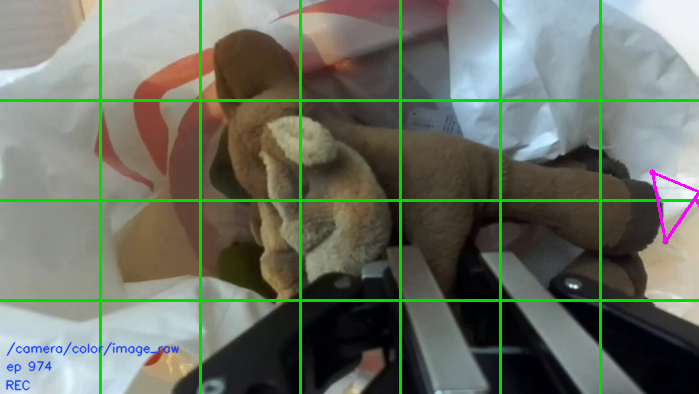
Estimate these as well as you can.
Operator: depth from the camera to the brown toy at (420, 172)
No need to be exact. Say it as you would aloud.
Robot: fourteen centimetres
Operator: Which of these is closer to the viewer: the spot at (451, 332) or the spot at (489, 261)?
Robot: the spot at (451, 332)
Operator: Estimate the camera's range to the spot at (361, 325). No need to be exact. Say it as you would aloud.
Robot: twelve centimetres
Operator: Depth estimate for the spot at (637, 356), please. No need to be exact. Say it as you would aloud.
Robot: ten centimetres
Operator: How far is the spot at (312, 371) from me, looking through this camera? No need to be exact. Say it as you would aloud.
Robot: ten centimetres
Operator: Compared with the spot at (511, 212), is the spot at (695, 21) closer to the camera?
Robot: no
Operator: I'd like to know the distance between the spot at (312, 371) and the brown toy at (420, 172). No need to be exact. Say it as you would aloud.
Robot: seven centimetres
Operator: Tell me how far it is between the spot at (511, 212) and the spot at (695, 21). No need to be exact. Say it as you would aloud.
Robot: fifteen centimetres
